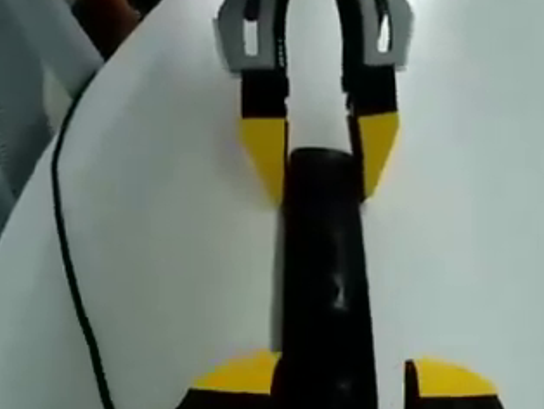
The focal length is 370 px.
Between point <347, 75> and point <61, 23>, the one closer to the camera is point <347, 75>.
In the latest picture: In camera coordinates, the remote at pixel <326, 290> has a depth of 15.3 cm.
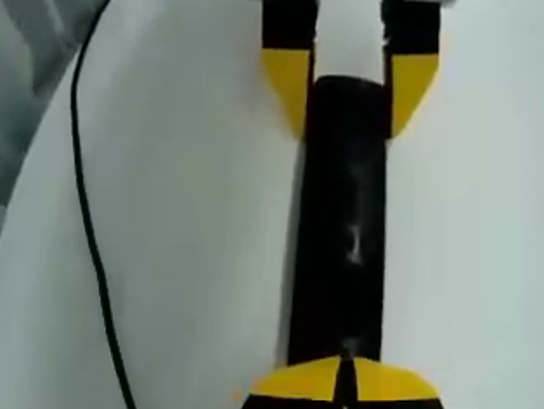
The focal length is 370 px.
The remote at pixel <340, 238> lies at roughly 14.9 cm from the camera.
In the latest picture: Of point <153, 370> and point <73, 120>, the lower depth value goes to point <153, 370>.
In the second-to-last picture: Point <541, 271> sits 16.2 cm from the camera.
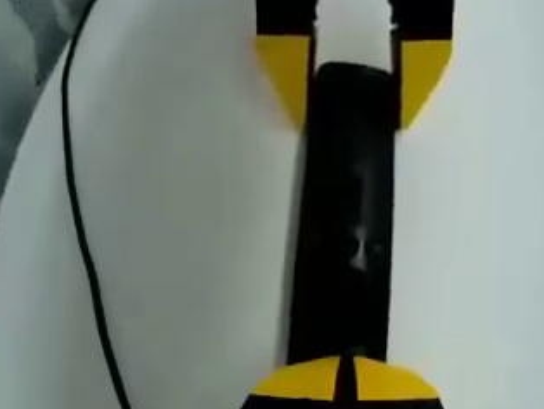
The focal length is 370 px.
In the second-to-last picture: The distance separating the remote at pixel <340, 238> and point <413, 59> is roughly 8.1 cm.
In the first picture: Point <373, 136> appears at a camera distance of 17.1 cm.
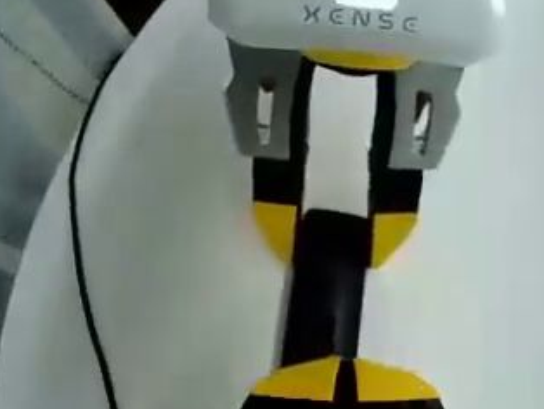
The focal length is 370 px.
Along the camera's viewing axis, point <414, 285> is 19.2 cm out.
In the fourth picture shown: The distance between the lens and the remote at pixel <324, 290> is 18.0 cm.
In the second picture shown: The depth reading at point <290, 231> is 16.7 cm.
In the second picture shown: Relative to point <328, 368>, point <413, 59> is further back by 4.0 cm.
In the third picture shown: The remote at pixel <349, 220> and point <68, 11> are 25.7 cm apart.
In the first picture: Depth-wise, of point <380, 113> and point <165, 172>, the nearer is point <380, 113>.
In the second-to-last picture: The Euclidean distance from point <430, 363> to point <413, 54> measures 12.6 cm.
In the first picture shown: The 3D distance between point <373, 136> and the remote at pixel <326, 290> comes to 7.7 cm.
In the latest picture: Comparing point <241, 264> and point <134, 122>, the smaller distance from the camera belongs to point <241, 264>.
